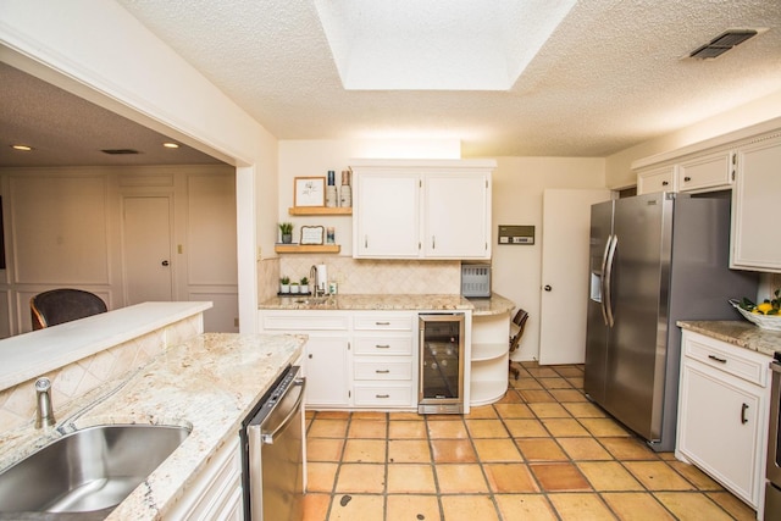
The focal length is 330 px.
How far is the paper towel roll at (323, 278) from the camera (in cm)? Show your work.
Edges: (321, 263), (323, 294)
Actual size ≈ 29.6 cm
Size in pixels = √((323 − 321)² + (294 − 263)²) = 31 px
Depth = focal length × actual size ÷ size in pixels = 330 × 29.6 ÷ 31 = 315.1 cm
